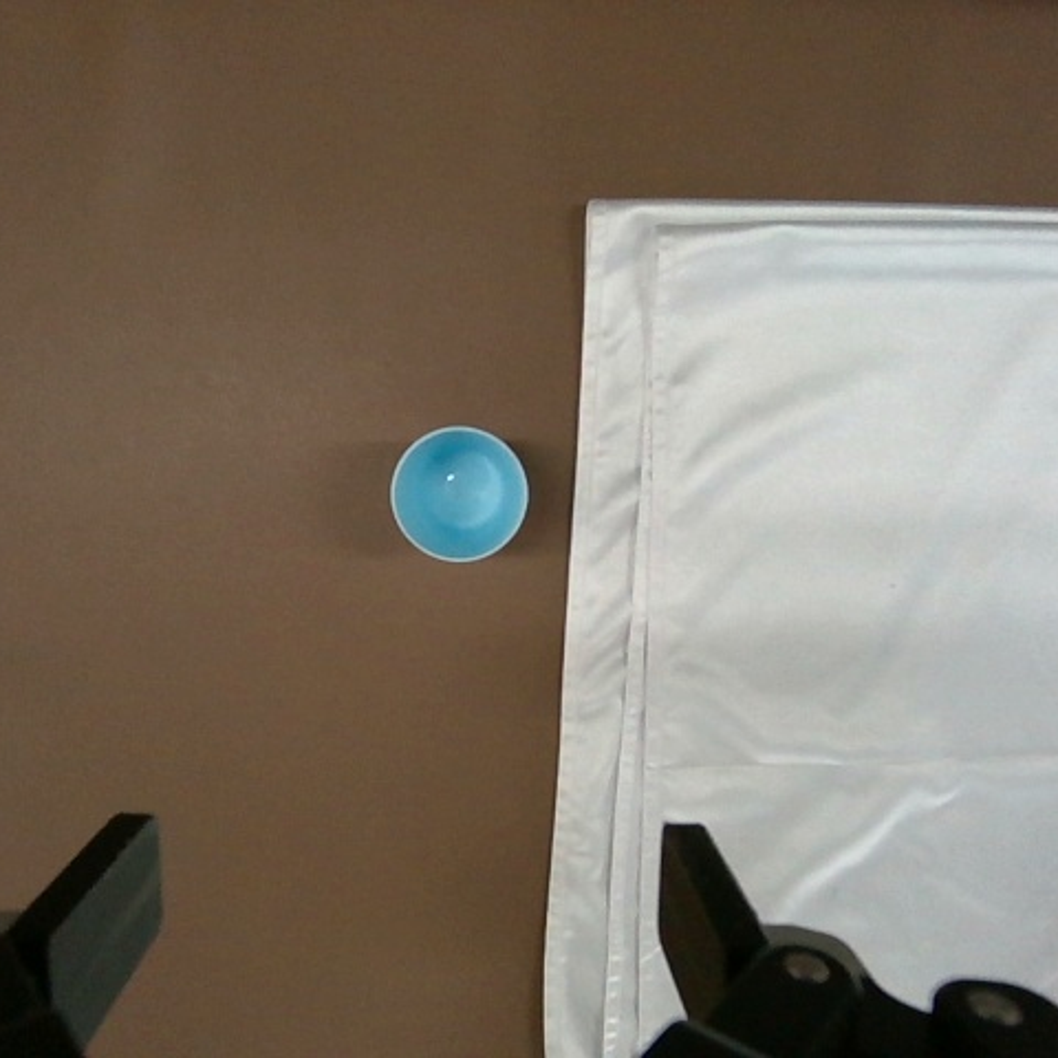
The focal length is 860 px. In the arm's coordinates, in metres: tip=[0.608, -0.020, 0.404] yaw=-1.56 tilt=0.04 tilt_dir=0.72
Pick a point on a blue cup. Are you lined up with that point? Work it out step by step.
Blue cup: at (461, 483)
Where the gripper would land: (467, 597)
Offset right in the image ≈ -0.002 m
Offset up in the image ≈ 0.076 m
Image right, in the arm's axes = (cos(yaw), sin(yaw)) = (cos(-1.56), sin(-1.56)) = (0.011, -1.000)
Image up, in the arm's axes = (-sin(yaw), cos(yaw)) = (1.000, 0.011)
Move = offset right × image right + offset up × image up = -0.002 × (0.011, -1.000) + 0.076 × (1.000, 0.011) = (0.076, 0.003) m
Target = tip + move = (0.608, -0.020) + (0.076, 0.003) = (0.684, -0.017) m
Length of the move = √(0.076² + 0.003²) = 0.076 m
Lined up (within 0.02 m)? 0.076 ≥ 0.02, so no
